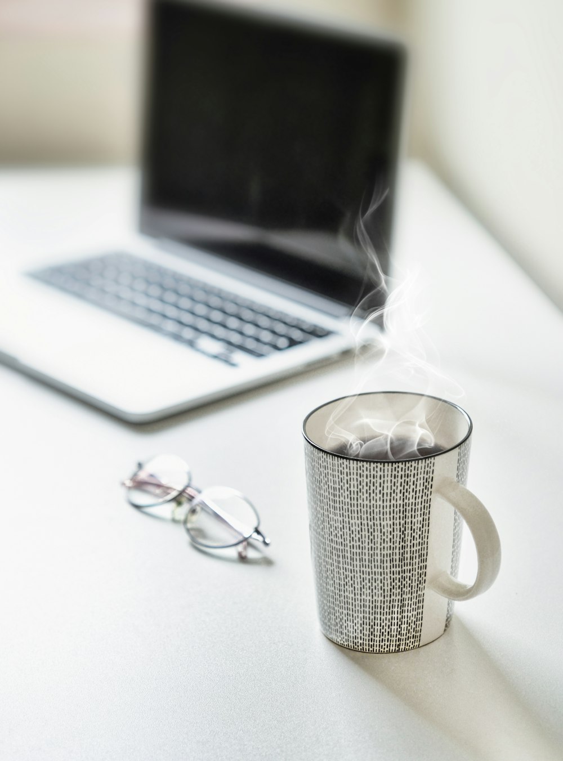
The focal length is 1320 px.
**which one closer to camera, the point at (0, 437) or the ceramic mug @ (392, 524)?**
The ceramic mug @ (392, 524)

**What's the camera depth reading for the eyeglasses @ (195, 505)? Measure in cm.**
82.9 cm

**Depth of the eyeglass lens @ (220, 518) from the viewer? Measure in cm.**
81.5 cm

